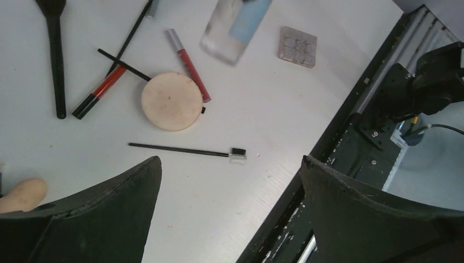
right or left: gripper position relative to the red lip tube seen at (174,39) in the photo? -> Right.
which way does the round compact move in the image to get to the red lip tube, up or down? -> Up.
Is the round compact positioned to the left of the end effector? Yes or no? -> Yes.
